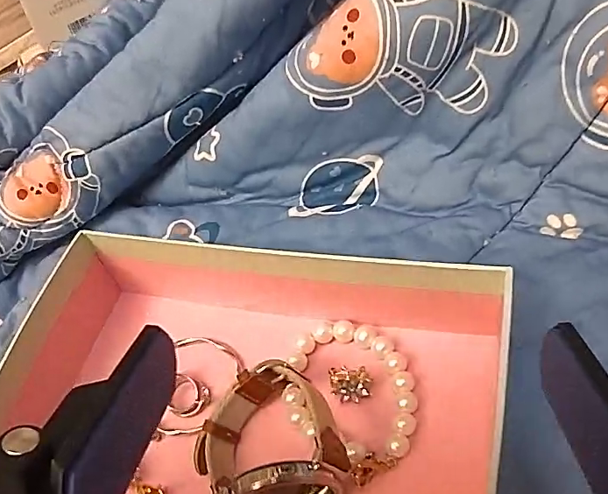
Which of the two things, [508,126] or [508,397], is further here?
[508,126]

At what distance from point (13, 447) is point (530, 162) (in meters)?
0.25

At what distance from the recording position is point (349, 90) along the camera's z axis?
0.854 ft

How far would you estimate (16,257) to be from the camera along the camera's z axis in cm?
29.6

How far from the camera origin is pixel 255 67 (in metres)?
0.29

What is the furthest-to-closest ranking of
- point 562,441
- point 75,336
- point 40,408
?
point 75,336 > point 40,408 > point 562,441

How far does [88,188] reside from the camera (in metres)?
0.29

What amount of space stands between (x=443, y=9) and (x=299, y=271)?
0.13m

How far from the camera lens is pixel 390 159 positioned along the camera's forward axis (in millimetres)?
284

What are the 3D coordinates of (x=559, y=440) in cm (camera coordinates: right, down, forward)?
(9.6, 7.8, 18.3)

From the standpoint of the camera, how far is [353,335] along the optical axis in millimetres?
233

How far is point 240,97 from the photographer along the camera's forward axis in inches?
11.96

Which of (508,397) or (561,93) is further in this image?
(561,93)

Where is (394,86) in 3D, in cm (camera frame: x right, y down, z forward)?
(4.4, -7.9, 25.4)

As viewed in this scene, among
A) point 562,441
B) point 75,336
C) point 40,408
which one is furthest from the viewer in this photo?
point 75,336

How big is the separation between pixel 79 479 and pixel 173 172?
0.26 m

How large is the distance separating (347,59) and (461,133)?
2.72 inches

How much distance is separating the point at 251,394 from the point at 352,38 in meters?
0.17

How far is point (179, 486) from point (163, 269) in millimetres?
101

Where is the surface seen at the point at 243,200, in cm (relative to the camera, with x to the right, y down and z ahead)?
(-3.5, -2.7, 31.4)

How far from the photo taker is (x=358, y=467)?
192mm

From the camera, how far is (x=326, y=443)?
0.18 meters

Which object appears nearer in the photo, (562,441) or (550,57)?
(562,441)
